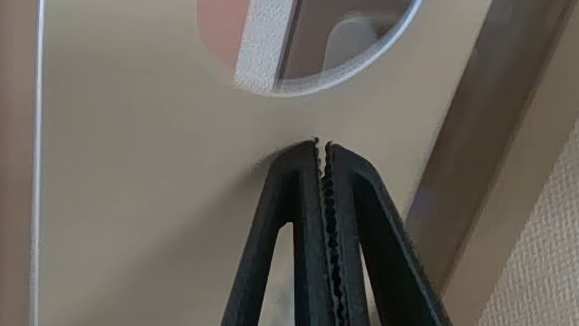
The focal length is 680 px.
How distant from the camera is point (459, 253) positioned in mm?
160

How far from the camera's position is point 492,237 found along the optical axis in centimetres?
16.1

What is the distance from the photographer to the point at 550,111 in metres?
0.146

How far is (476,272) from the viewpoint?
16.7 cm

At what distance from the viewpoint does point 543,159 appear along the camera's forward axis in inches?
6.05

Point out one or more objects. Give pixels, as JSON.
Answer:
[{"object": "white sign", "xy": [125, 240]}]

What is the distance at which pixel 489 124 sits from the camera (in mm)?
146

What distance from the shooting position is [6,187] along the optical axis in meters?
0.575

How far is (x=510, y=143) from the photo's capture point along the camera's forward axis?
145 mm
